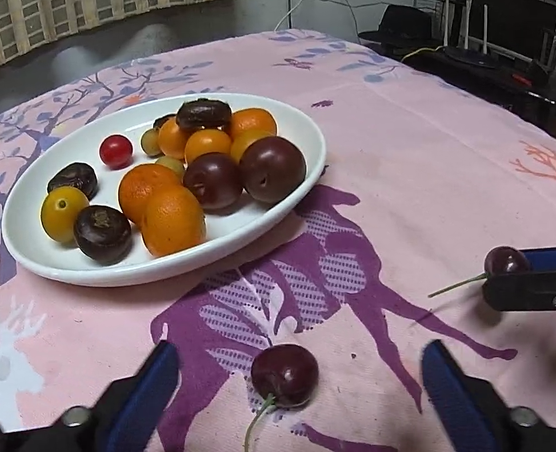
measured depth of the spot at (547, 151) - 11.4 in
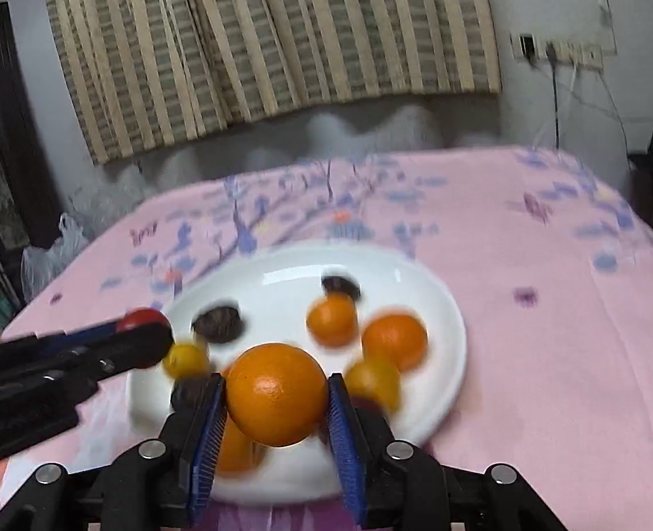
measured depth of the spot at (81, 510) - 2.0 in
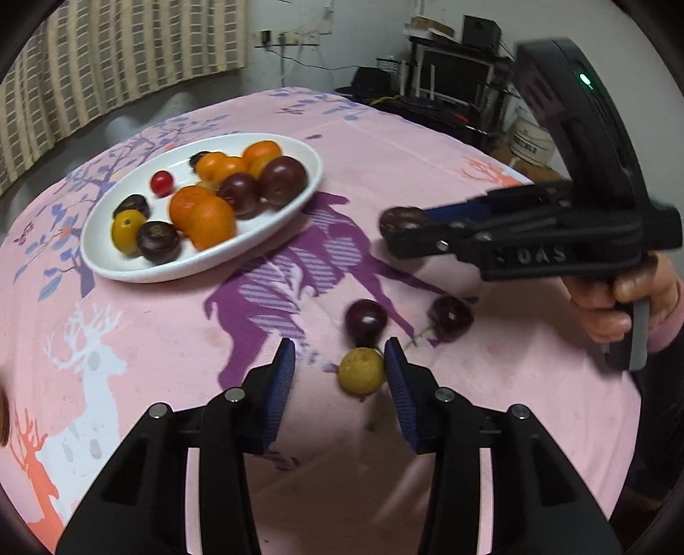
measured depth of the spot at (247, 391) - 3.1 in
